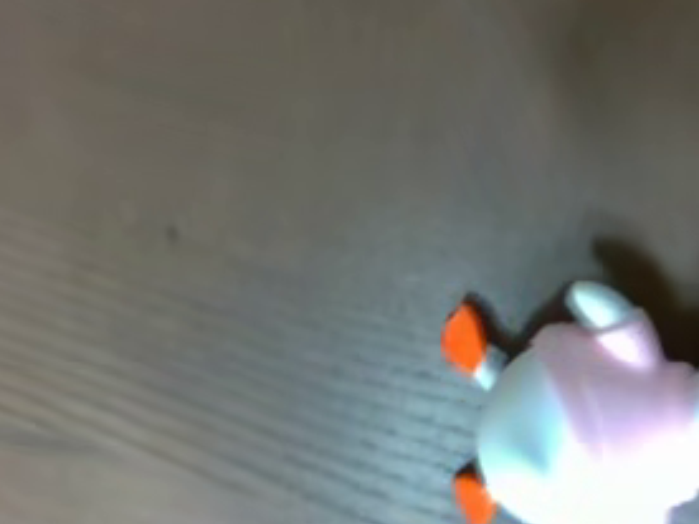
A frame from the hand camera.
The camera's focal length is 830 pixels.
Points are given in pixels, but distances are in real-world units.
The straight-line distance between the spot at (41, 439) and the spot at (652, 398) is 204 mm.
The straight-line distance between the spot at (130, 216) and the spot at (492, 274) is 114 mm.
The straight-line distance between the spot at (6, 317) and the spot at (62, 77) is 81 mm.
